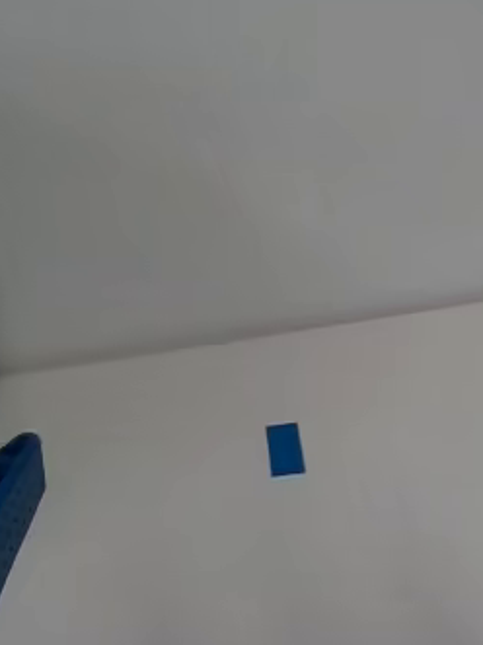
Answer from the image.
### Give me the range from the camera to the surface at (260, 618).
36.8 cm

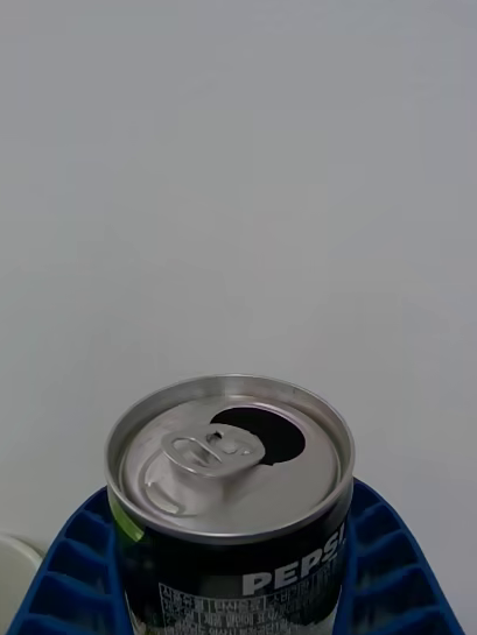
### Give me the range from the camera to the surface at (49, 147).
23.6 cm

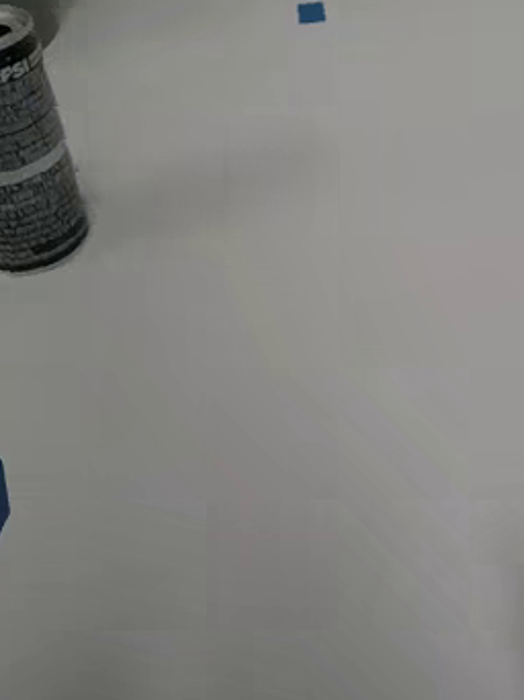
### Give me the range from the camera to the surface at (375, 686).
21.6 cm

